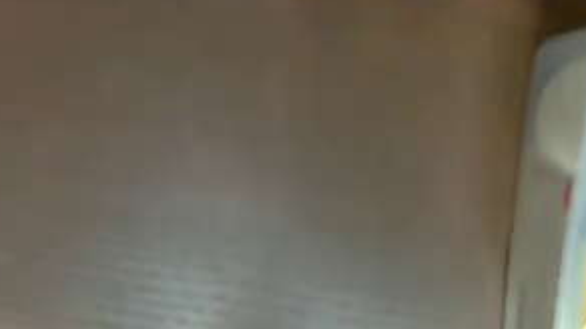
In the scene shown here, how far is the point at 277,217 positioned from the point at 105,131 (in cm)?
7.7

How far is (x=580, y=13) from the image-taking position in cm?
27.2

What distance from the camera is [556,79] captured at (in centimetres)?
25.9

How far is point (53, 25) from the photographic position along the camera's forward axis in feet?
0.908

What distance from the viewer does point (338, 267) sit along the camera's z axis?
0.292 meters

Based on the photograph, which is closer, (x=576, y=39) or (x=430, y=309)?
(x=576, y=39)

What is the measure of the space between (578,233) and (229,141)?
0.493ft

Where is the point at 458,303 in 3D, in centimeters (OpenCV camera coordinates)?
(7.7, 6.5, 29.4)

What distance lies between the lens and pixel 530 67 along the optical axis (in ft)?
0.907

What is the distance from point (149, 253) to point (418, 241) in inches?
4.56

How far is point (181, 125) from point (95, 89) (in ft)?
0.115

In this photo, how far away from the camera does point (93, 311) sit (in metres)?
0.295

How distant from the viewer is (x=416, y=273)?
292mm

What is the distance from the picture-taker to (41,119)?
11.11 inches

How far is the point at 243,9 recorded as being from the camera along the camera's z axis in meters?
0.274

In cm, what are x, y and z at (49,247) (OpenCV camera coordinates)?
(-9.8, 3.5, 29.1)

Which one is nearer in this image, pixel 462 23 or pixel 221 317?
pixel 462 23

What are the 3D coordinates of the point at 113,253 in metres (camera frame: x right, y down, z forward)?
(-0.073, 0.038, 0.291)

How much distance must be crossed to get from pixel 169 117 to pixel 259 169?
0.136 ft

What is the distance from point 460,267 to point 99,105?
0.551 feet
